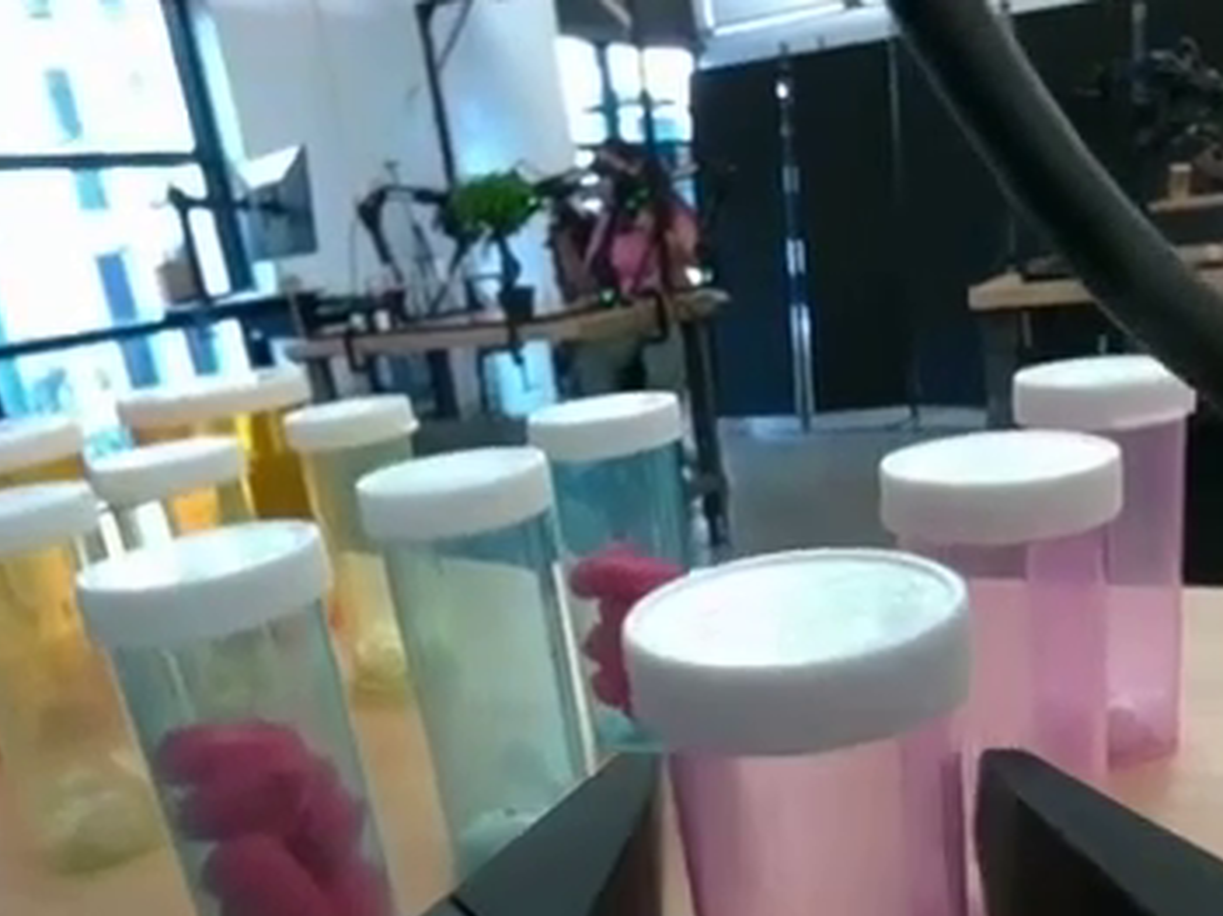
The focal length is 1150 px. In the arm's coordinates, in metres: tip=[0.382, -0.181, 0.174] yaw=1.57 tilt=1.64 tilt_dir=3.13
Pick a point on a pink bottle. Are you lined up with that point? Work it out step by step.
Pink bottle: at (817, 886)
Spot straight below the gripper: (848, 814)
Offset right in the image: about -0.004 m
Offset up in the image: about -0.013 m
Image right, in the arm's axes = (cos(yaw), sin(yaw)) = (cos(1.57), sin(1.57)) = (0.001, 1.000)
Image up, in the arm's axes = (-sin(yaw), cos(yaw)) = (-1.000, 0.001)
Move = offset right * image right + offset up * image up = -0.004 * (0.001, 1.000) + (-0.013) * (-1.000, 0.001) = (0.013, -0.004) m
New position = tip + move = (0.382, -0.181) + (0.013, -0.004) = (0.395, -0.185) m
Length of the move = sqrt(0.013^2 + (-0.004)^2) = 0.014 m
Lined up (within 0.02 m)? 0.014 < 0.02, so yes
